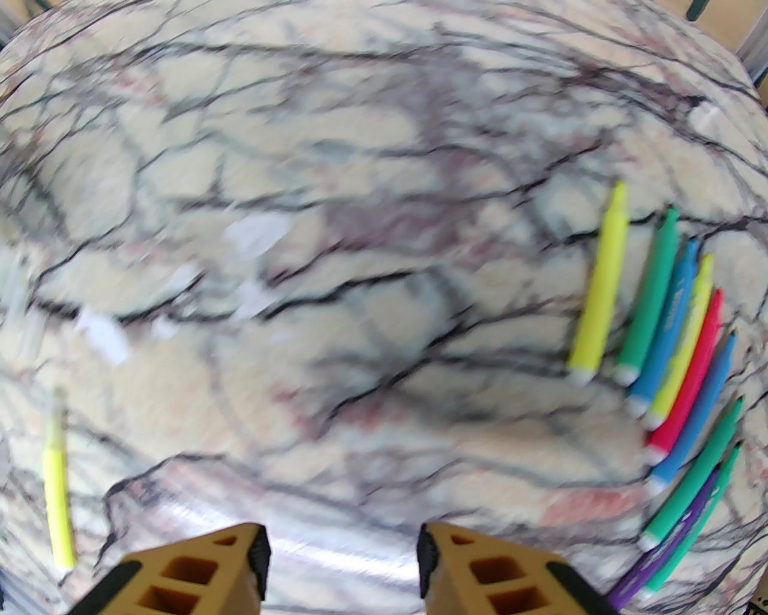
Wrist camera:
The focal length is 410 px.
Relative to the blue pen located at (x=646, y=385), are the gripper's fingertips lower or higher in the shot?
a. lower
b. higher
a.
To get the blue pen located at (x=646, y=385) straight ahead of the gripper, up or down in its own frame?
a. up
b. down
b.
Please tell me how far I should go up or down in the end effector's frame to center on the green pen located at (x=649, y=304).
1.0 cm up
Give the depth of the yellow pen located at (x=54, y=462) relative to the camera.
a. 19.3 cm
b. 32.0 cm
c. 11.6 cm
a.
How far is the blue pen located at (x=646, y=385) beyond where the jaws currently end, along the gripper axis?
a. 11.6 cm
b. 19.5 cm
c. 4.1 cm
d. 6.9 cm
d.
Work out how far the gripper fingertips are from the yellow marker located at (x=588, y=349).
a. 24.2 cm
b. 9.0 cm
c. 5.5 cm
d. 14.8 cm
d.
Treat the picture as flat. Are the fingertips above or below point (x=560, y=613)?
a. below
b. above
b.
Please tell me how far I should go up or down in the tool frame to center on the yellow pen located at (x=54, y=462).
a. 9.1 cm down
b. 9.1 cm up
a.
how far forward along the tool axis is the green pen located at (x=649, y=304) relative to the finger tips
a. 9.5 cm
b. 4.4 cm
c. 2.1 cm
a.
